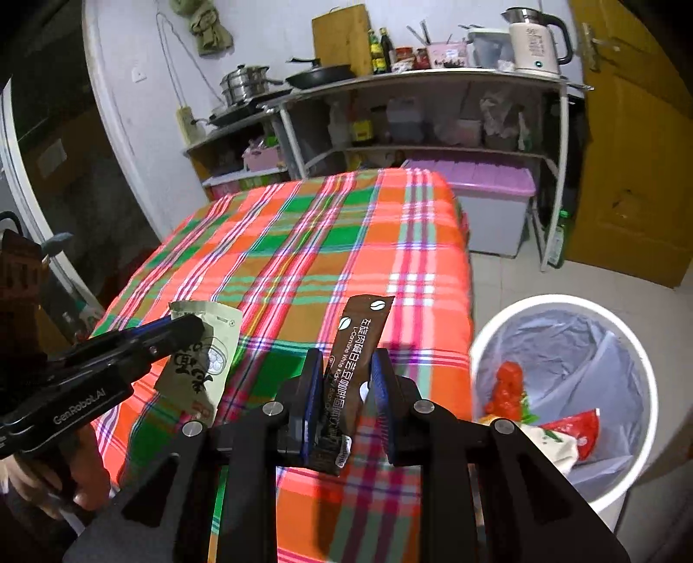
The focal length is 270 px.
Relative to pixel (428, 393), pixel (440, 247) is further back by 10.8 cm.
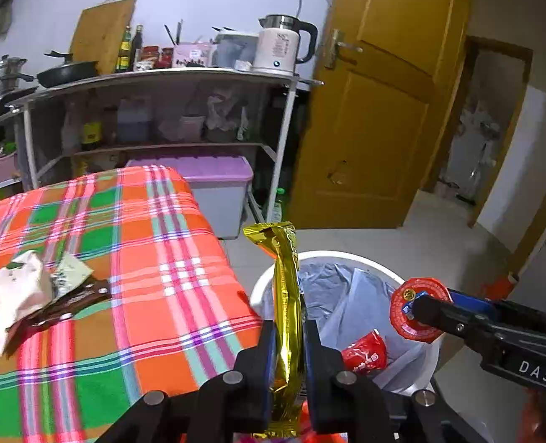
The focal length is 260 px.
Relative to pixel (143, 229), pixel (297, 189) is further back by 89.7 cm.
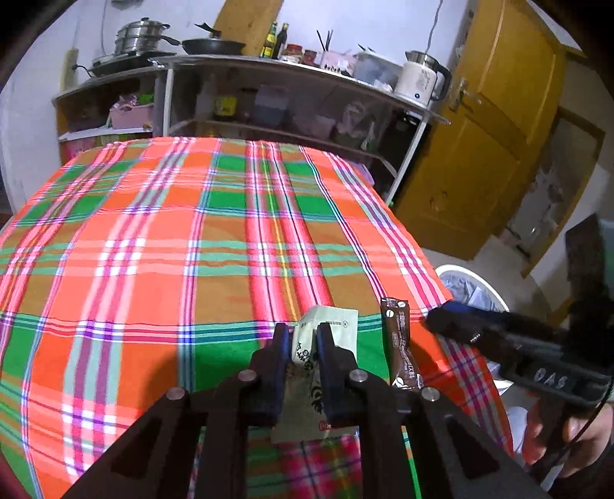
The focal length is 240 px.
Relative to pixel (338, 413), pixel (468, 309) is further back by 9.1 cm.
